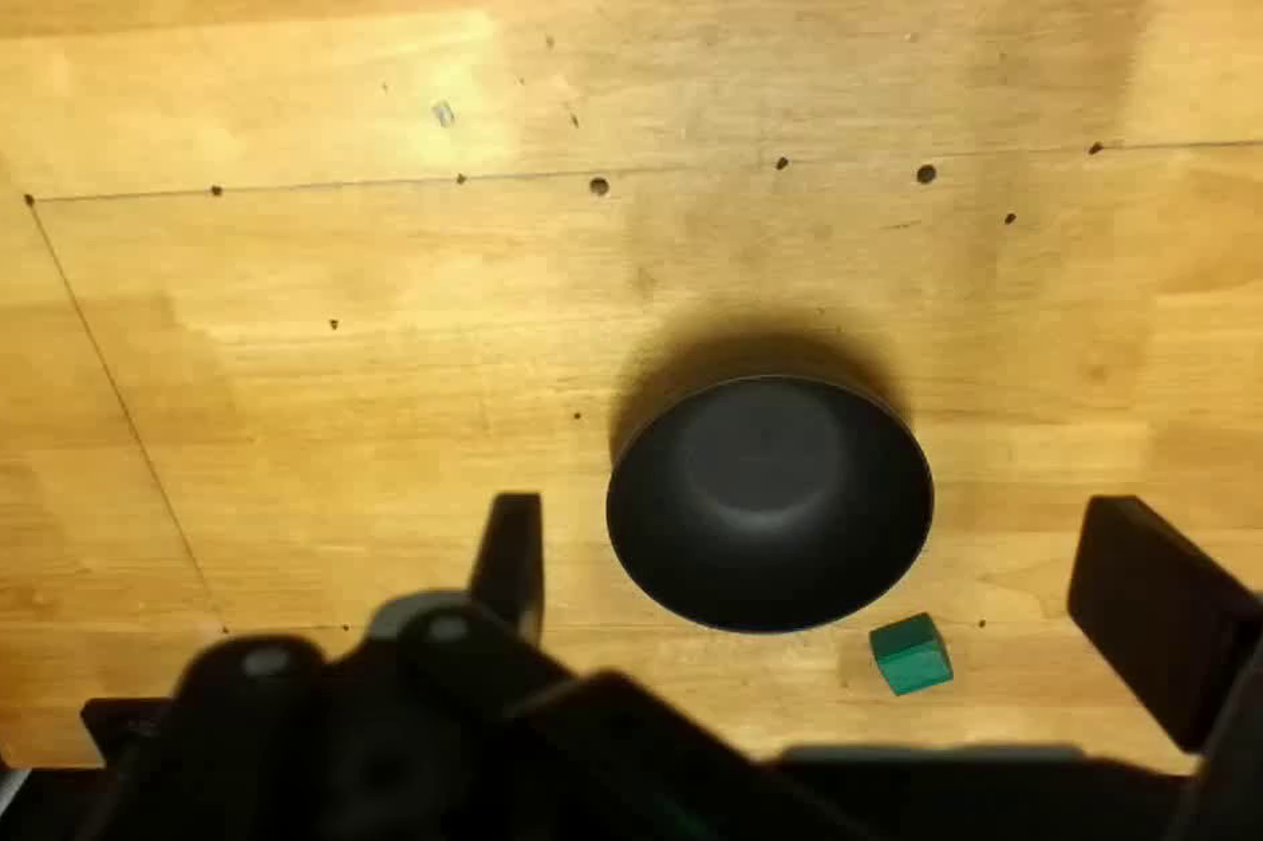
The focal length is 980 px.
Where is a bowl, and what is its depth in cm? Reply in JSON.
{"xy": [770, 509], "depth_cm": 61.8}
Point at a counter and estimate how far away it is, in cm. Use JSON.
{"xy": [378, 429], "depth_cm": 59.7}
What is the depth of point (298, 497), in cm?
63.0
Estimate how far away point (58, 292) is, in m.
0.55
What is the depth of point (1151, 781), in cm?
9.2
